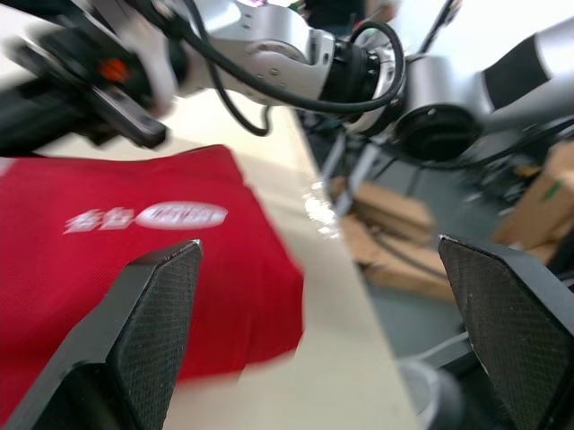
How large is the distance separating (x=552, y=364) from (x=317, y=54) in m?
0.234

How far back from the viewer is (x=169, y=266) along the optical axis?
0.080 m

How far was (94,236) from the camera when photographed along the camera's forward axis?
152 millimetres

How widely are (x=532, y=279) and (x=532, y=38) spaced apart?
0.261m

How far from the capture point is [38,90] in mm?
175

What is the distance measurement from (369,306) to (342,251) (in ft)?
0.192

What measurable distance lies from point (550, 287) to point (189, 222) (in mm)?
148

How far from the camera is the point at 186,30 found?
0.186 metres

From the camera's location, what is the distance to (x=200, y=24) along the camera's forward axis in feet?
0.661

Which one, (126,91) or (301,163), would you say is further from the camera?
(301,163)

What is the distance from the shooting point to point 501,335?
0.245ft

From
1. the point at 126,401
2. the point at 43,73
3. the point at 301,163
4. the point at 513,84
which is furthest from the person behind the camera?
the point at 301,163

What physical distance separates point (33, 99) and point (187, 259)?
0.146 m

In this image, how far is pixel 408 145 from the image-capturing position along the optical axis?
0.921 feet

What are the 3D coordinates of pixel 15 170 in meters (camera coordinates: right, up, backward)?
(-0.131, 0.023, -0.166)

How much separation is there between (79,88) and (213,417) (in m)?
0.168

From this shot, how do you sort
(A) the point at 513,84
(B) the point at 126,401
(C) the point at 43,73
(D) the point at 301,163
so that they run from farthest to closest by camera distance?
(D) the point at 301,163 → (A) the point at 513,84 → (C) the point at 43,73 → (B) the point at 126,401

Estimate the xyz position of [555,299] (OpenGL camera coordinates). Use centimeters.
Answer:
(4.8, -1.5, -6.2)

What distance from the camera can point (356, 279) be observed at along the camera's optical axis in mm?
276

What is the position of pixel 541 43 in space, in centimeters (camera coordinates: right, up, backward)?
(17.6, 12.2, -24.2)

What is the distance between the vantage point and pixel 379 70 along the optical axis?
260 millimetres

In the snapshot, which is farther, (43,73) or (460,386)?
(460,386)

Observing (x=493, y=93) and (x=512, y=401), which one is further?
(x=493, y=93)
